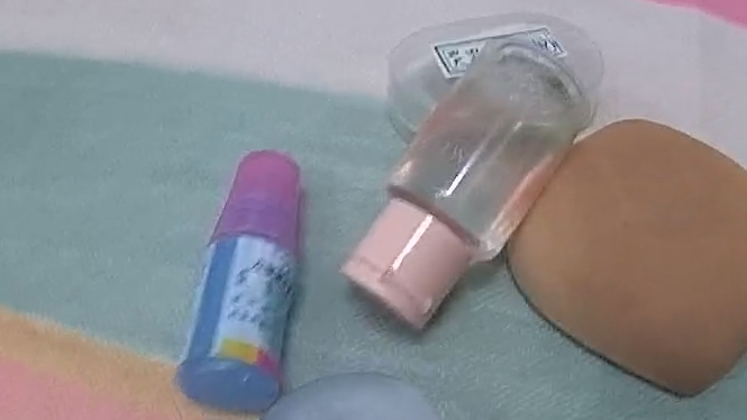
Suppose someone pokes the blue tube so it slides right in the picture; does it go away from the centre or toward the centre of the frame?
Toward the centre.
Compared with panning left, does panning the camera right carry more or less chance of the blue tube blocking the middle of the view?
Less.
